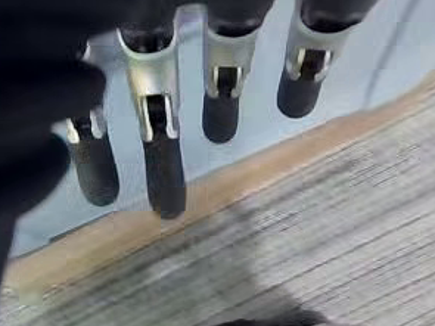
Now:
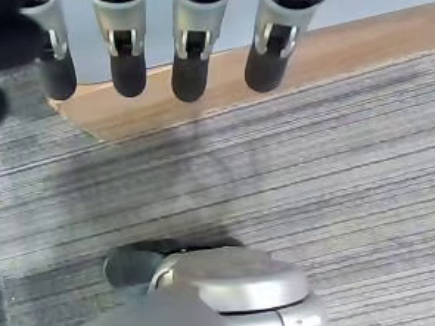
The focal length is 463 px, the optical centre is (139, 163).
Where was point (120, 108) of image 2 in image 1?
[54, 262]
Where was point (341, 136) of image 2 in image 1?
[293, 236]
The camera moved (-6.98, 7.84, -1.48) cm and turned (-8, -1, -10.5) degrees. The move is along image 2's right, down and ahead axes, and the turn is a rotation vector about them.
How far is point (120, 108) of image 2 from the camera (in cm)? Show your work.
Match in image 1: (54, 262)
Lens distortion: small
Without the rotation = (54, 262) rotated by (8, 1, 10.5) degrees = (53, 180)
Parallax in y = 180 − 108 = 72 px
Pixels from centre = 180 − 163 = 17 px
Depth = (focal length × move down − pixels from centre × move ahead) / parallax = (463 × 7.84 − 17 × (-1.48)) / 72 = (3629.92 − (-25.16)) / 72 = 3655.08 / 72 = 50.8 cm
